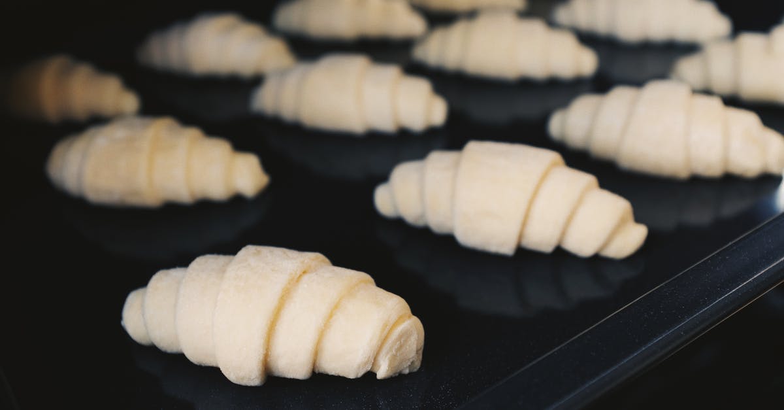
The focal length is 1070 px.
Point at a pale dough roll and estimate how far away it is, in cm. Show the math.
Location: (509, 202)
Edges: (383, 183), (646, 227)
Size in the image = sqrt((646 - 383)^2 + (227 - 183)^2) = 267 px
Actual size: about 11.2 cm
Depth = focal length * actual size / size in the image = 1070 * 11.2 / 267 = 44.9 cm
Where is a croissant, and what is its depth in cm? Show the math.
Location: (275, 316)
Edges: (127, 303), (423, 333)
Size in the image = sqrt((423 - 127)^2 + (333 - 303)^2) = 298 px
Actual size: about 10.8 cm
Depth = focal length * actual size / size in the image = 1070 * 10.8 / 298 = 38.8 cm
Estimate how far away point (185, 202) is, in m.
0.505
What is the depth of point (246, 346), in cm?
38.0
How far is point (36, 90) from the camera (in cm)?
57.2
